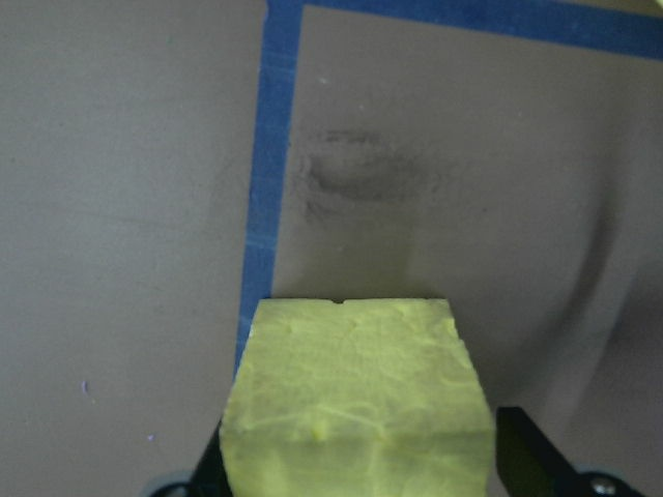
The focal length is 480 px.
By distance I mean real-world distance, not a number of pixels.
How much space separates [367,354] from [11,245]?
0.406ft

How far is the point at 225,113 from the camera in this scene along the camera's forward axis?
0.14m

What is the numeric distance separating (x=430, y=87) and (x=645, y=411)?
0.14 metres

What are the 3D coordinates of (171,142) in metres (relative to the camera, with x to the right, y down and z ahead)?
(-0.049, -0.032, 0.144)

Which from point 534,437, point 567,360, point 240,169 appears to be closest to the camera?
point 534,437

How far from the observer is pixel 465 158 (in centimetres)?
14.2

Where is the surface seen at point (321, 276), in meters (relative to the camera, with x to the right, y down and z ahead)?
(-0.005, 0.010, 0.159)

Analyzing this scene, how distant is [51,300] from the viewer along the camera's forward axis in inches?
6.56

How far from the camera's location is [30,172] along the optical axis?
0.15 m

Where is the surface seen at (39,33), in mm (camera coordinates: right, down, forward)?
(-83, -60, 134)

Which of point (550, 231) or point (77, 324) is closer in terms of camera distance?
point (550, 231)

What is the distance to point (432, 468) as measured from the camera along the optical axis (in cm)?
10.7

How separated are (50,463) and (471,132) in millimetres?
207

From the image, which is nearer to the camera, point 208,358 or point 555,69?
point 555,69

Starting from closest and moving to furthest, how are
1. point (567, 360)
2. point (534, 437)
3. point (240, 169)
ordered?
point (534, 437) → point (240, 169) → point (567, 360)

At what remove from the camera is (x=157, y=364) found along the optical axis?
17.5 cm

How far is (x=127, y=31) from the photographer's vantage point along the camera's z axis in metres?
0.13

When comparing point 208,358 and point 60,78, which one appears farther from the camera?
point 208,358

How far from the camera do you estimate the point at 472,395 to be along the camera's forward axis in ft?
0.37

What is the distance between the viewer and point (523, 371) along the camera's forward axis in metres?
0.17

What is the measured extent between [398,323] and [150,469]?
0.13 metres

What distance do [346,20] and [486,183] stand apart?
0.203 feet
